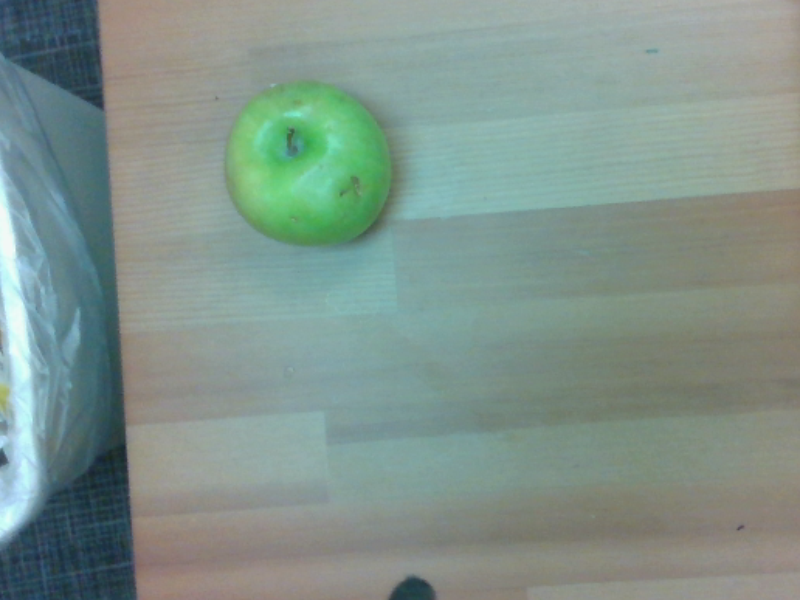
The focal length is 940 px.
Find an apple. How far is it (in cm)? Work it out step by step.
Location: (307, 151)
Opposite edges: (225, 162), (389, 162)
Size in the image = 389 - 225 = 164 px
Physical size ≈ 6.7 cm
Distance = focal length × physical size / size in the image = 940 × 6.7 / 164 = 38.4 cm
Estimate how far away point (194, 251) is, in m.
0.427
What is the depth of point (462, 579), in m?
0.411
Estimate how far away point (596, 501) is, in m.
0.410
